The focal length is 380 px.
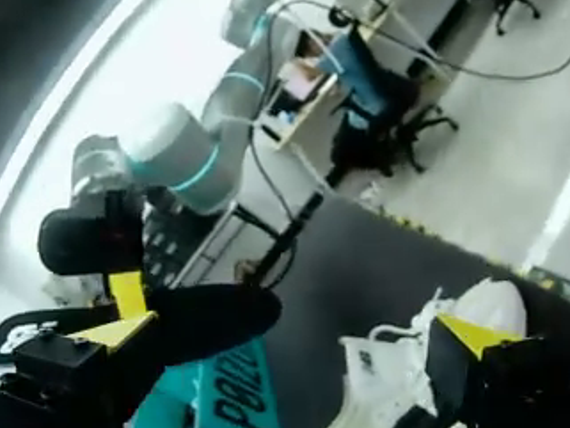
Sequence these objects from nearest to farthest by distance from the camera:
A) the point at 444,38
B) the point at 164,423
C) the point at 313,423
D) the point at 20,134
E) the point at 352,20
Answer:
the point at 313,423 → the point at 164,423 → the point at 352,20 → the point at 20,134 → the point at 444,38

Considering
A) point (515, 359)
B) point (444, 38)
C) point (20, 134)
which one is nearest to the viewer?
point (515, 359)

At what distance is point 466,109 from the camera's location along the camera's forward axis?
2.245 m

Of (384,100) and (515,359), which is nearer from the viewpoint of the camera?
(515,359)

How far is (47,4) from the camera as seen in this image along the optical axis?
2.429 meters

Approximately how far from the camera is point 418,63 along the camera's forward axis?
3.301 metres

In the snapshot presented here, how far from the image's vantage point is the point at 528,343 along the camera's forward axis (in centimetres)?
7.3

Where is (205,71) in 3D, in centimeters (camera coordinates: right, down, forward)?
(-72.4, -125.7, 313.1)

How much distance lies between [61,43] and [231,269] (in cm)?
258.6

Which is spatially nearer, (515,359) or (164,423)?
(515,359)

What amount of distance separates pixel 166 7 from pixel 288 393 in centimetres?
339.2

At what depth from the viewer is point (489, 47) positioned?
2401 millimetres

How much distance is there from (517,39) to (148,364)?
287.5 cm

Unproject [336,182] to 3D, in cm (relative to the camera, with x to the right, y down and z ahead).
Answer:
(47.9, -29.5, 346.2)

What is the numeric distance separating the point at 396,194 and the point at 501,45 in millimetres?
1417

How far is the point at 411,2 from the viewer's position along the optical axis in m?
3.306

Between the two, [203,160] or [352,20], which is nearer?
[203,160]

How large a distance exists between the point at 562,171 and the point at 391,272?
3.852ft

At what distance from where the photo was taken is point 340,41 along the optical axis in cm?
203.7

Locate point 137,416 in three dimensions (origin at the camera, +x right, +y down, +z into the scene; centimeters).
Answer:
(-32.7, 45.8, 70.5)

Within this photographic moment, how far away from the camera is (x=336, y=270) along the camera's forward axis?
77.6 centimetres

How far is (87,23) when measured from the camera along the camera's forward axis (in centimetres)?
243.9

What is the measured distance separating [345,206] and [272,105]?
2364mm
